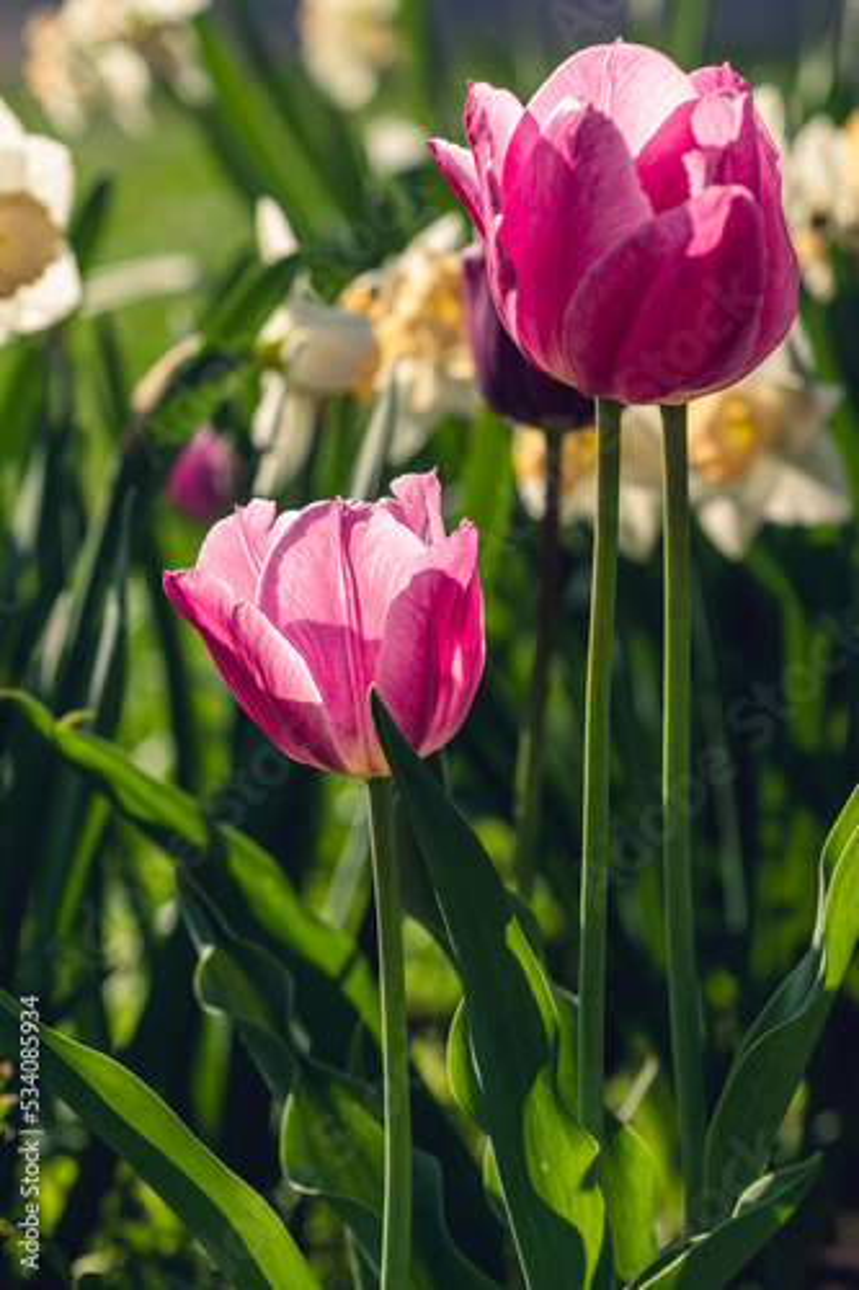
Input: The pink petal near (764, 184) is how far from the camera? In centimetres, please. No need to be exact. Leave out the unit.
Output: 43
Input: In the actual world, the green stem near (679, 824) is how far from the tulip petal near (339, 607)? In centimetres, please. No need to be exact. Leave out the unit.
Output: 8
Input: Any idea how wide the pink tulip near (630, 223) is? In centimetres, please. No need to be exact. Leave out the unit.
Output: 6
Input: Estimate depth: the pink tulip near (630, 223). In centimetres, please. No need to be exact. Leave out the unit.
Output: 42
